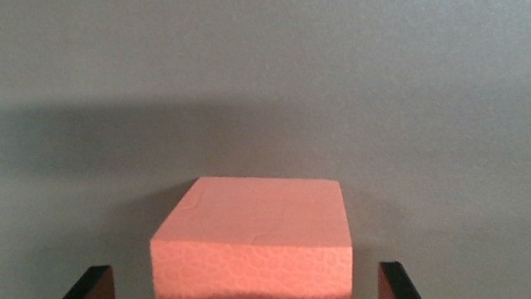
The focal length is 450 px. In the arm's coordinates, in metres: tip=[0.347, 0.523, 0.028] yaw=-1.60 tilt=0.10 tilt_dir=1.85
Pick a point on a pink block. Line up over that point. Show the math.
Pink block: pixel (253, 252)
Going straight down, the gripper lands at: (248, 269)
Error right in the image ~ 0.007 m
Error up in the image ~ 0.024 m
Image right, in the arm's axes = (cos(yaw), sin(yaw)) = (cos(-1.60), sin(-1.60)) = (-0.029, -1.000)
Image up, in the arm's axes = (-sin(yaw), cos(yaw)) = (1.000, -0.029)
Move = error right * image right + error up * image up = 0.007 * (-0.029, -1.000) + 0.024 * (1.000, -0.029) = (0.024, -0.008) m
New position = tip + move = (0.347, 0.523) + (0.024, -0.008) = (0.371, 0.515) m
Distance to move = sqrt(0.024**2 + (-0.008)**2) = 0.025 m
Already lined up (within 0.02 m)? 0.025 >= 0.02, so no
